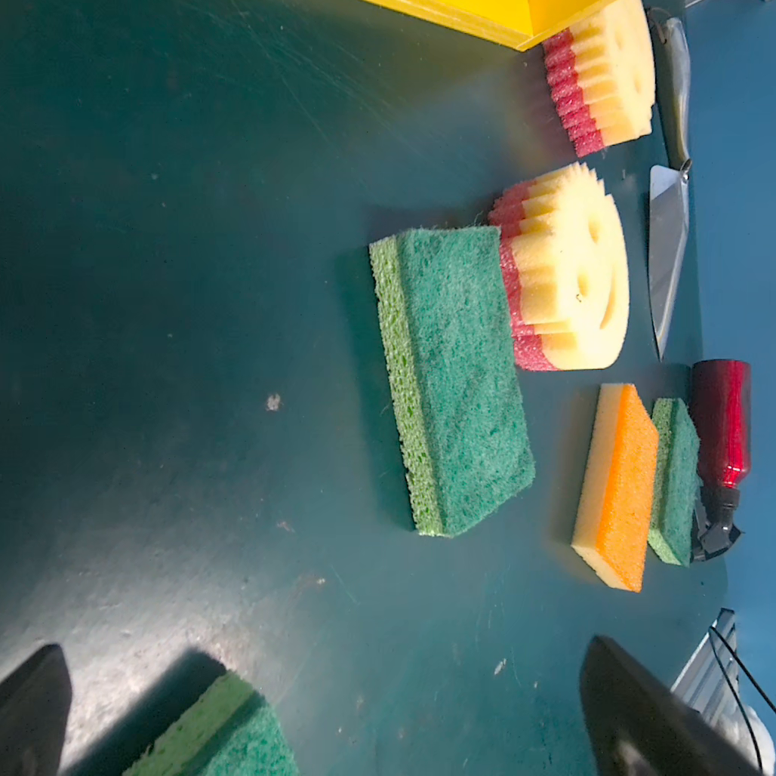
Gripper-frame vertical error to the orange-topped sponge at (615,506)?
12.7 centimeters down
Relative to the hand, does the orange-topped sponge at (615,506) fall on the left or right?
right
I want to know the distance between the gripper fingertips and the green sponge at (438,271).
14.7 centimeters
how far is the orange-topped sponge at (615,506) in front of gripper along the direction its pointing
19.0 centimeters
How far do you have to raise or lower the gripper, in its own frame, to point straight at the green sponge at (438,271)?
3.1 centimeters up
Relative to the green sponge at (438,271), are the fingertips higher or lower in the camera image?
lower
